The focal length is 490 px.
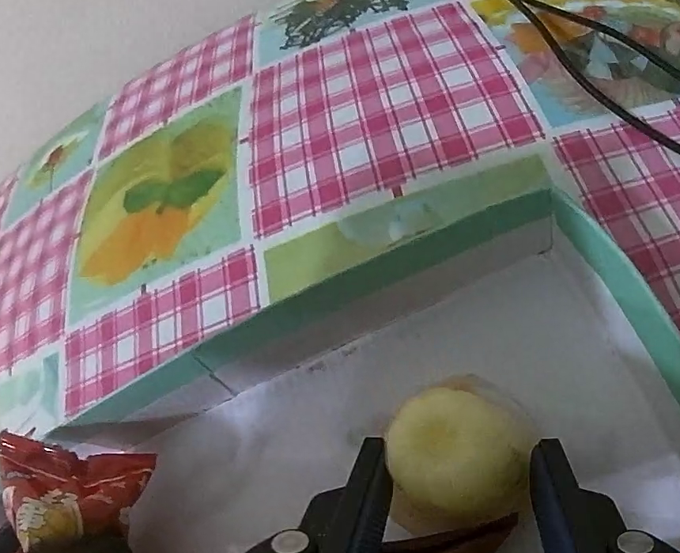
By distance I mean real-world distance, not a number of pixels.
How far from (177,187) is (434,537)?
0.203 m

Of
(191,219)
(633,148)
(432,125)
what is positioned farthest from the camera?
(191,219)

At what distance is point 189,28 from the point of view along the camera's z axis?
0.324 metres

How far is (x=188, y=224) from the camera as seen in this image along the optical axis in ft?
0.723

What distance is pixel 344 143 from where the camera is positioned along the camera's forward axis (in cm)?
20.5

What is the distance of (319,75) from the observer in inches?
9.41

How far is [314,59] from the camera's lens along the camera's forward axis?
251 mm

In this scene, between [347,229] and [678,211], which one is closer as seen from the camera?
[678,211]

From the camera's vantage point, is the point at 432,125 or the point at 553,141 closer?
the point at 553,141

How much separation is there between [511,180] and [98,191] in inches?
9.42

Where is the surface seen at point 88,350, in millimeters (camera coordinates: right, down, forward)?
(-126, 32, 215)

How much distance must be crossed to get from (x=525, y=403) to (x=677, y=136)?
0.123m

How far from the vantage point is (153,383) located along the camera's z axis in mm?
153

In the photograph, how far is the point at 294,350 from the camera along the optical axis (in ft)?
0.511

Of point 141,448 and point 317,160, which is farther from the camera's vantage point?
point 317,160

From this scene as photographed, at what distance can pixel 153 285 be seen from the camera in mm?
212

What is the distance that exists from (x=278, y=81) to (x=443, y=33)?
90 millimetres

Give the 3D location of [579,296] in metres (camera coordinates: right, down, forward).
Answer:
(0.072, 0.005, 0.134)

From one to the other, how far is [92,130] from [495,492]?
0.358 metres

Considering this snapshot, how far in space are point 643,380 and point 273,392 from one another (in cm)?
11.6

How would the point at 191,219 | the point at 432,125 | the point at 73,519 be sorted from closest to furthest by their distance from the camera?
the point at 73,519
the point at 432,125
the point at 191,219

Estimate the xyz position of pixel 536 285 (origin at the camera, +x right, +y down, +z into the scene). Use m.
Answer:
(0.060, 0.002, 0.142)

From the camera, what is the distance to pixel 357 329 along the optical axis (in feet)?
0.507
